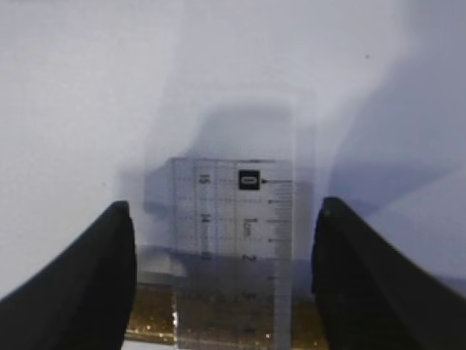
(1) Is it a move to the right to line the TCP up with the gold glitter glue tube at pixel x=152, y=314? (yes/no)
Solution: No.
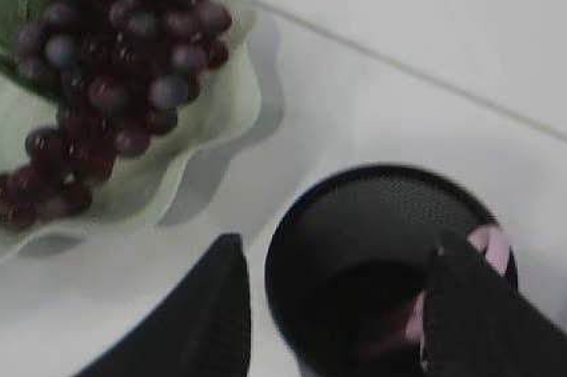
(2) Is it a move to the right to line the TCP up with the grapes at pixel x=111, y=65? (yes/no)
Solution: No.
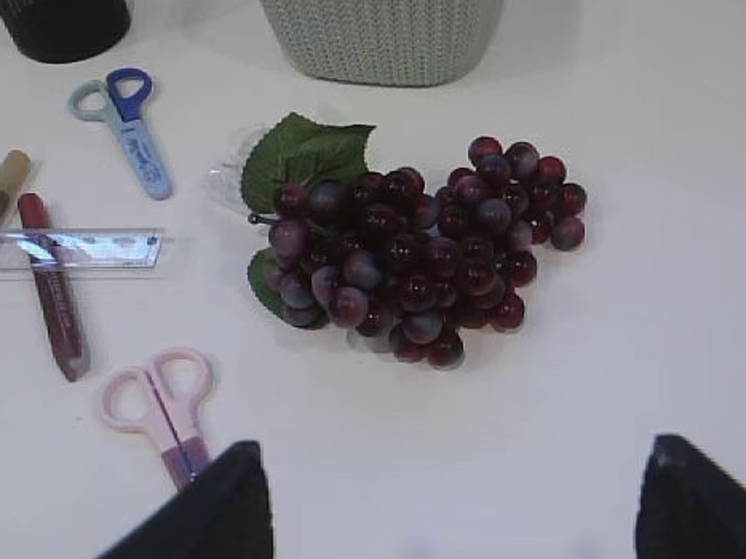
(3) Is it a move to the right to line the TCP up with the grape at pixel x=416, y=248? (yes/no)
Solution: No.
